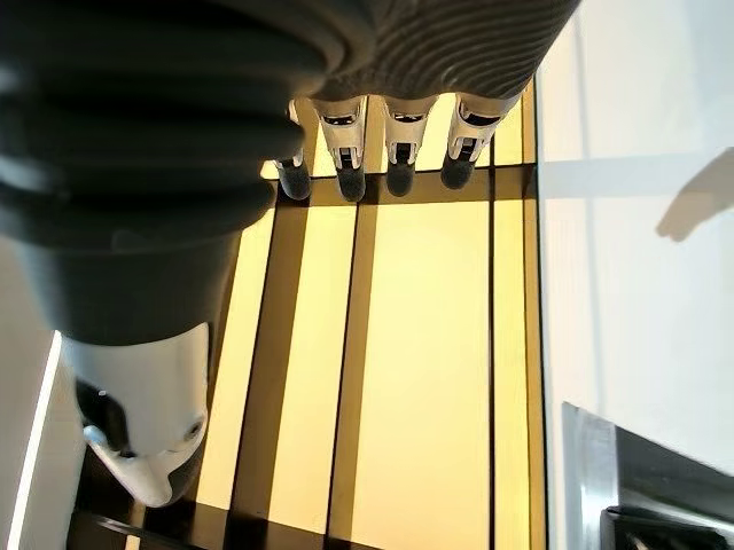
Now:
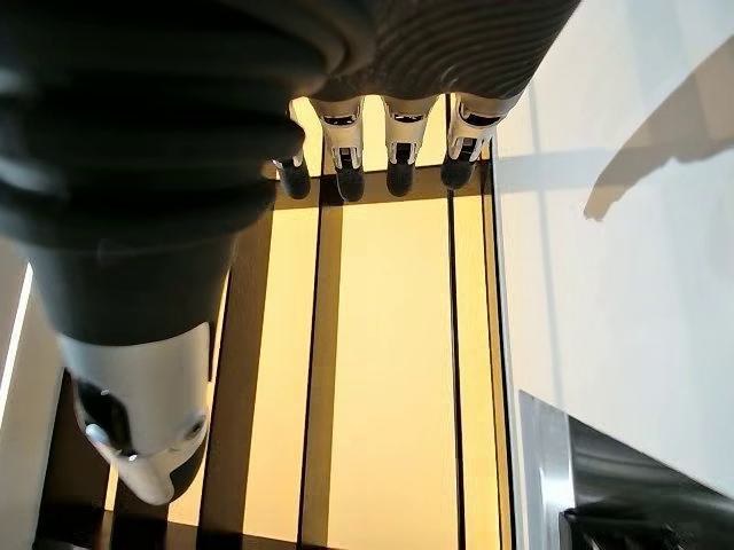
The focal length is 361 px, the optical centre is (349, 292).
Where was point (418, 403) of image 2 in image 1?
[449, 406]
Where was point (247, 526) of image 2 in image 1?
[272, 514]
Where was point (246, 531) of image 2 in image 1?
[271, 518]
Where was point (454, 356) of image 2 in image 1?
[488, 361]
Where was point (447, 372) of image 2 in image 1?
[480, 377]
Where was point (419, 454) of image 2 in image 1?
[449, 457]
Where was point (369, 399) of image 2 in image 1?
[400, 399]
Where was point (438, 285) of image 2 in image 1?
[473, 288]
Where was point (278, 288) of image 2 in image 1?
[311, 286]
